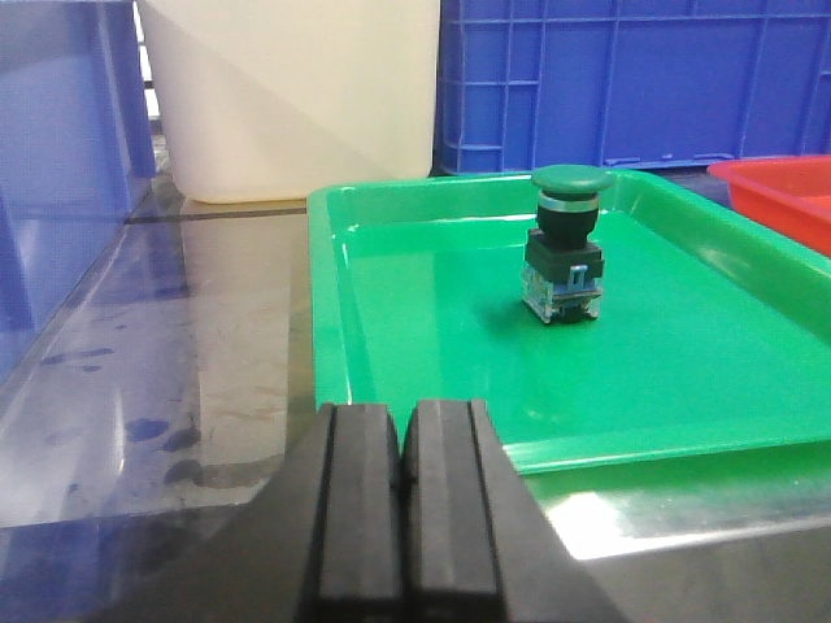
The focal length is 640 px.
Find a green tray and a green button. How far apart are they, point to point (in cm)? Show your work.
Green tray: at (705, 356), depth ≈ 29.8 cm
Green button: at (564, 182), depth ≈ 30.1 cm
Offset in the image plane ≈ 10.3 cm
Depth offset = 30.1 - 29.8 = 0.3 cm
Distance = √(offset in the image plane² + depth offset²) = √(10.3² + 0.3²) = 10.3 cm
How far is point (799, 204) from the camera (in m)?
0.411
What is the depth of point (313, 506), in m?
0.082
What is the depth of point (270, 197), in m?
0.531
